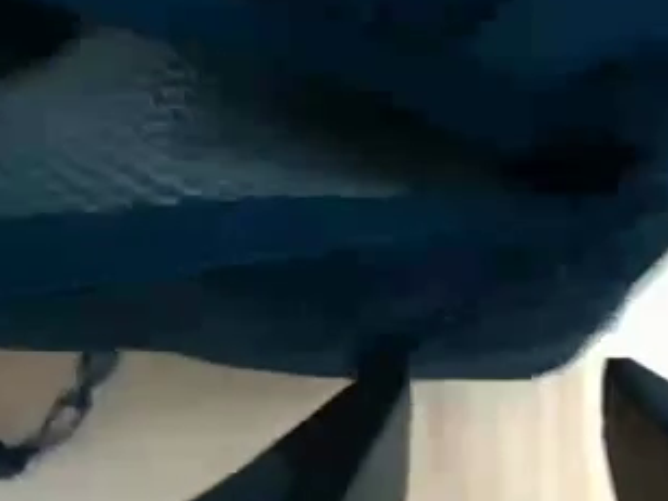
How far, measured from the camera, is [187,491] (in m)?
0.194

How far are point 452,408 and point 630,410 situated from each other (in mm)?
135

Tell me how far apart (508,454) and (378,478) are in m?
0.155

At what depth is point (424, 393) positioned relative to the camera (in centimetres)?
21.8

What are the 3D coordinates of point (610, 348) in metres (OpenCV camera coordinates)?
(0.099, 0.035, 0.238)

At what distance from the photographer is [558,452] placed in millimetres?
222

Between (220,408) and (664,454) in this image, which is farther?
(220,408)

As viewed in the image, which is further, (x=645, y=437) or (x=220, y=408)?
(x=220, y=408)

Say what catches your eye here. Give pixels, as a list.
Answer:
- backpack (311, 209)
- small dark cord (3, 460)

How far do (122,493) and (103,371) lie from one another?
0.032 meters

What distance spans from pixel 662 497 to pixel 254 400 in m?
0.142

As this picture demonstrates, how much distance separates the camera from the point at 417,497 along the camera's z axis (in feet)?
0.680

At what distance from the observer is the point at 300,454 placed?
7.2 centimetres

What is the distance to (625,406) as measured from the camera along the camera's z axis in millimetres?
88

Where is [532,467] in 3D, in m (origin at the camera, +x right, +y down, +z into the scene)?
(0.064, 0.071, 0.219)

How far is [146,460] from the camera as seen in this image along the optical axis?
0.194 m

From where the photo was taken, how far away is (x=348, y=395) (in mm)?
91

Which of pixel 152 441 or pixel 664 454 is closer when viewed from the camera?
pixel 664 454
